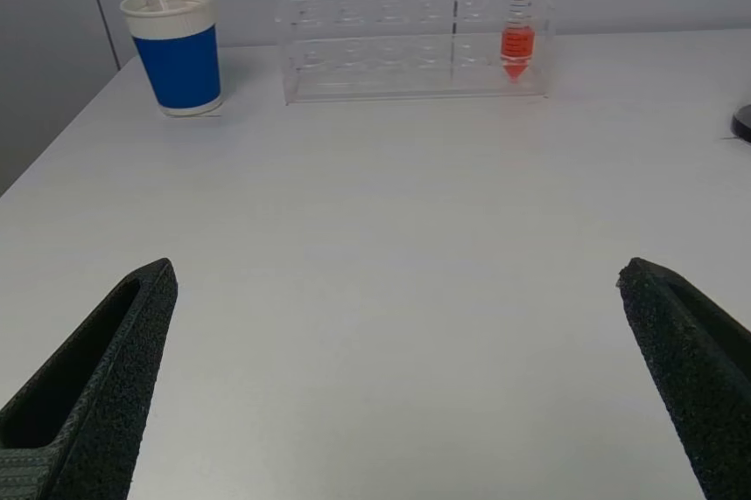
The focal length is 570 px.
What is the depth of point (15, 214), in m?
0.400
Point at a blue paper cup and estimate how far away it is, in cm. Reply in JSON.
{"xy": [174, 33], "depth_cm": 45.4}
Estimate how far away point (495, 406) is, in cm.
25.8
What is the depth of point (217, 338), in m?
0.300
